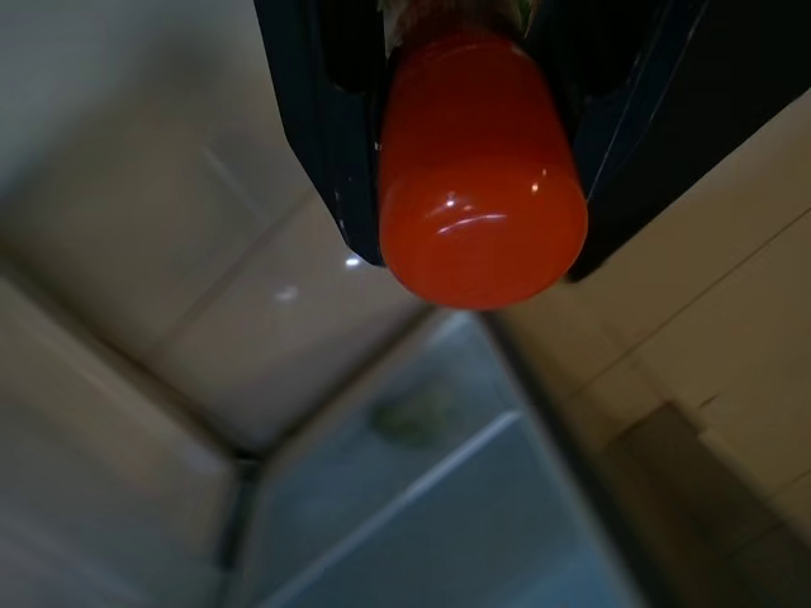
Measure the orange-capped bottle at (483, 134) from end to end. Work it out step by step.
Physical size: about 3.8 cm
Opposite edges: (483, 33), (483, 309)
Size in the image = 309 - 33 = 276 px
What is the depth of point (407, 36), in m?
0.07
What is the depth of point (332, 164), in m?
0.07
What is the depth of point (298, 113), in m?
0.07
